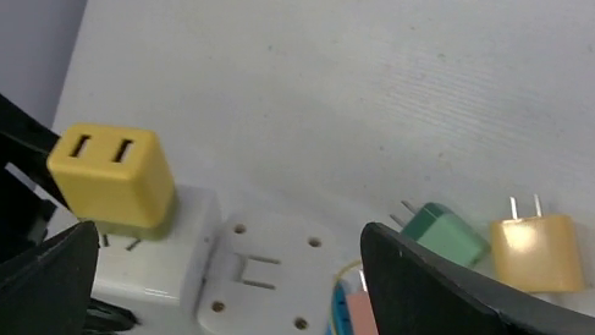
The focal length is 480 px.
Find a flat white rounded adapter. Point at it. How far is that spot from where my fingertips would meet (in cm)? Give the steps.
Where the fingertips would meet: pixel (228, 234), depth: about 14.9 cm
Flat white rounded adapter: pixel (254, 297), depth: about 20.5 cm
Forward = object depth - fingertip depth = 20.5 - 14.9 = 5.6 cm
Right of the fingertips: about 1.1 cm
Down from the fingertips: about 3.4 cm
Total distance = sqrt(forward^2 + right^2 + down^2) = sqrt(5.6^2 + 1.1^2 + 3.4^2) = 6.6 cm
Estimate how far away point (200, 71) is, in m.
0.504
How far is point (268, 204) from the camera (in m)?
0.430
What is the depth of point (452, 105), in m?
0.331
